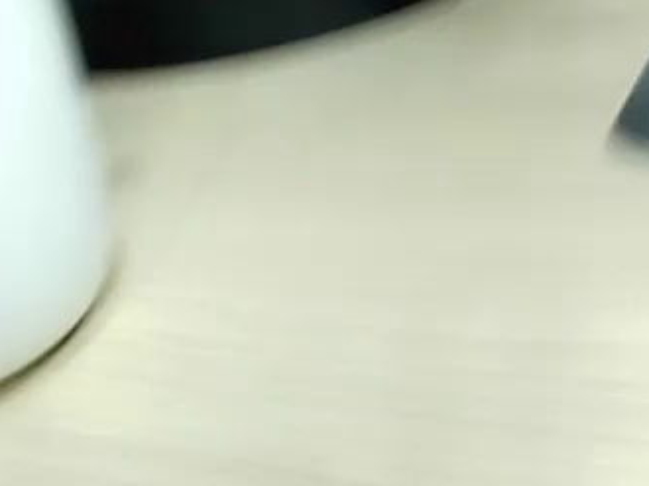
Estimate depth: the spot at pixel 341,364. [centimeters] 16.6 cm
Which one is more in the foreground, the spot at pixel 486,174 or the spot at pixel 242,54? the spot at pixel 486,174
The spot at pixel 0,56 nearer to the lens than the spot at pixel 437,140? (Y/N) Y
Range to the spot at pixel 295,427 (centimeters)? 15.6 cm
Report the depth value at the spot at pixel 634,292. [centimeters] 16.5 cm
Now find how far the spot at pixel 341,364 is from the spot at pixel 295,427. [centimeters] 1.4 cm
